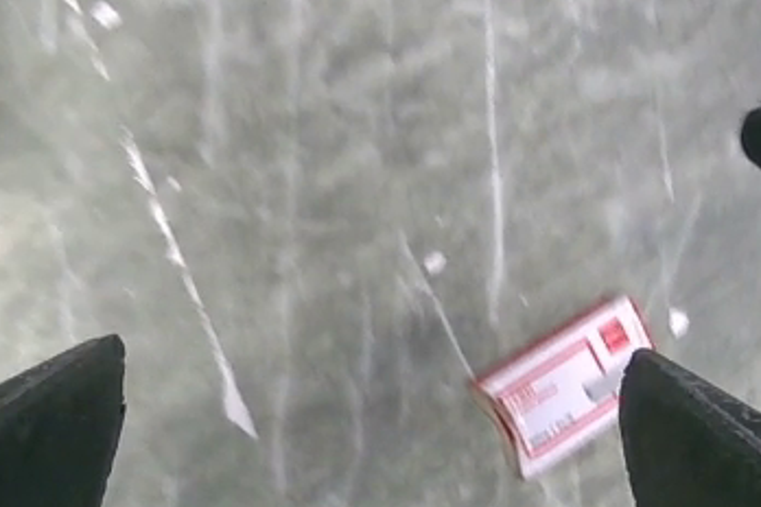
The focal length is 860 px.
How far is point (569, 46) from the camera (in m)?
0.339
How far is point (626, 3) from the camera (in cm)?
34.8
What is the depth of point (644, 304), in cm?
34.1
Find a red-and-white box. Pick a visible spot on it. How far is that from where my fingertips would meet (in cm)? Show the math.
Where the fingertips would meet: pixel (369, 363), depth ~ 14.9 cm
Red-and-white box: pixel (549, 396), depth ~ 31.4 cm
Ahead = object depth - fingertip depth = 31.4 - 14.9 = 16.5 cm
Right of the fingertips ~ 5.9 cm
Down from the fingertips ~ 3.2 cm
Straight-line distance = sqrt(ahead**2 + right**2 + down**2) = sqrt(16.5**2 + 5.9**2 + 3.2**2) = 17.8 cm
